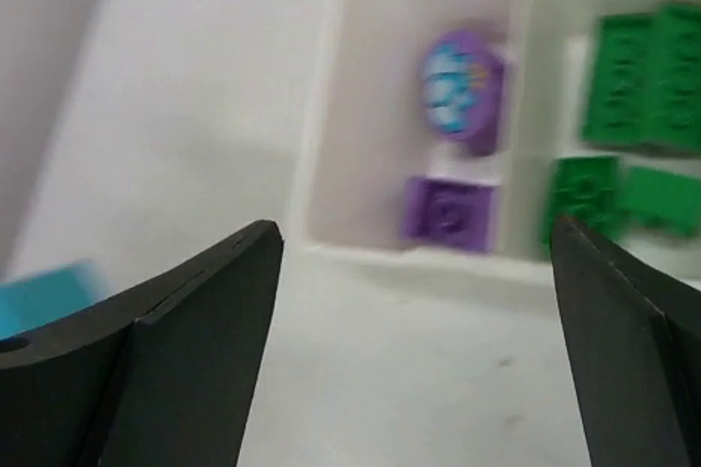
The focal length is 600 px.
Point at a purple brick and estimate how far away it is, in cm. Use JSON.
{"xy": [448, 213], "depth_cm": 28.1}
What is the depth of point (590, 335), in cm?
11.3
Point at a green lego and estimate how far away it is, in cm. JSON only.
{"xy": [668, 201], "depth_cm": 23.7}
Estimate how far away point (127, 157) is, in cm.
51.4
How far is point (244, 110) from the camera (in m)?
0.44
